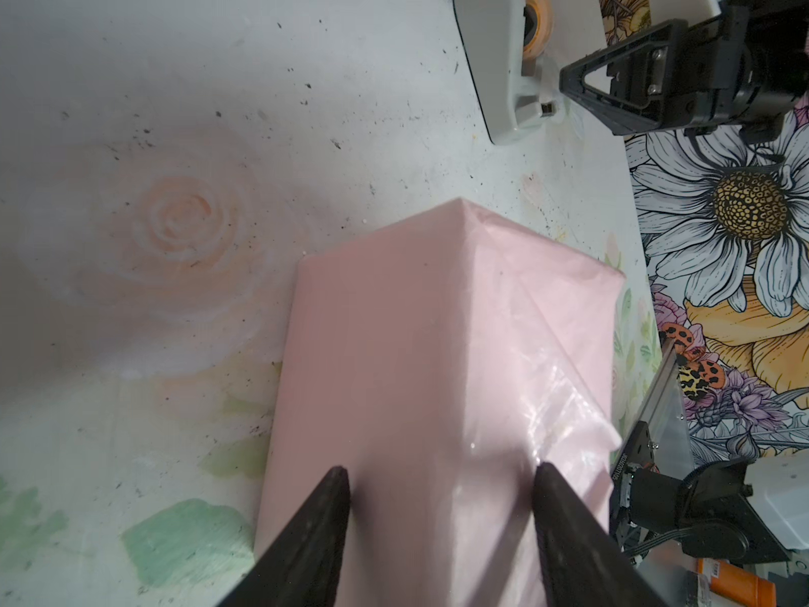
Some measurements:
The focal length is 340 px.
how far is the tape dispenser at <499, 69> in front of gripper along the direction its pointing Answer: 25.1 centimeters
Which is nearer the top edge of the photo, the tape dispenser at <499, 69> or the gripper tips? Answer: the tape dispenser at <499, 69>
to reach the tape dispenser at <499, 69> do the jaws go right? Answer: yes
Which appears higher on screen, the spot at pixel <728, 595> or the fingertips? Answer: the fingertips
